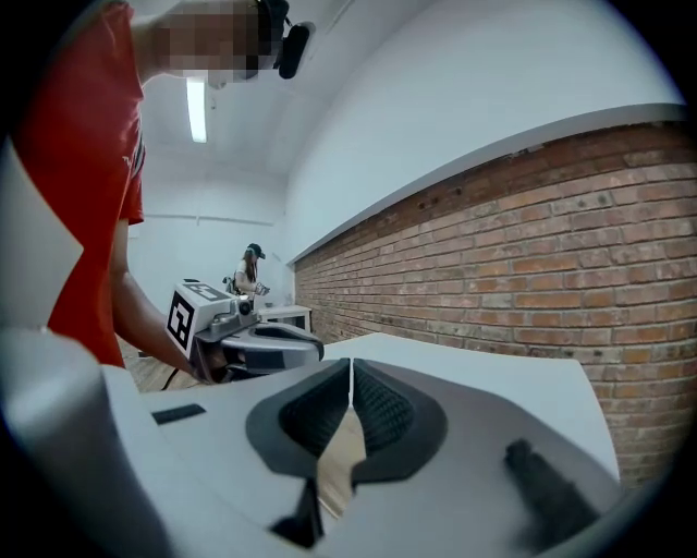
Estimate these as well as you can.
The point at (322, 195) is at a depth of 1.42 m.
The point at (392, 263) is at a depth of 0.93 m.
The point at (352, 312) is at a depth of 1.26 m.
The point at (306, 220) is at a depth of 1.77 m.
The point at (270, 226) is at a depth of 2.62 m.
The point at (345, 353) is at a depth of 0.56 m.
